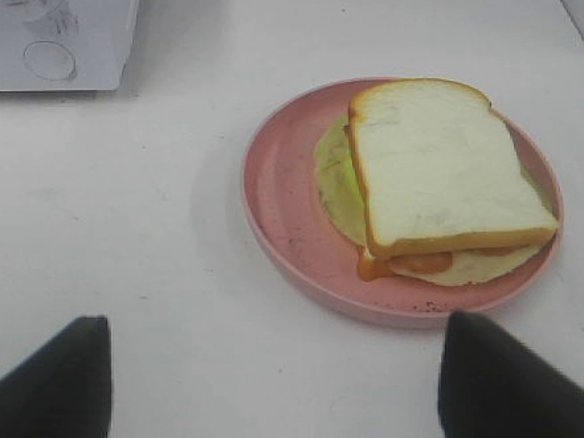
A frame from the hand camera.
If you want to line up with the round pink plate @ x=290, y=208, is it a left or a right move? right
If you want to line up with the sandwich @ x=444, y=176, is it a left or a right move? right
What depth does the camera see the round pink plate @ x=290, y=208 at? 45.8 cm
